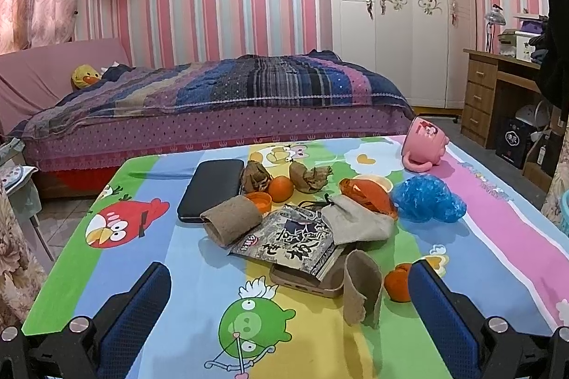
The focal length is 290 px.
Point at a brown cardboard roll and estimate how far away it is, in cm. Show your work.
Pixel: (229, 220)
Endpoints: (220, 203), (242, 235)
Span in pixels = √((242 - 220)² + (235 - 203)²) = 39 px
Physical span ≈ 4.4 cm
Depth = focal length · physical span / span in pixels = 290 · 4.4 / 39 = 32.7 cm
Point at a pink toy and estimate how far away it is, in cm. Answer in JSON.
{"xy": [423, 148], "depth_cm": 45.3}
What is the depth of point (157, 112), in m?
1.135
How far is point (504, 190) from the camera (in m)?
0.386
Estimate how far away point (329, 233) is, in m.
0.292
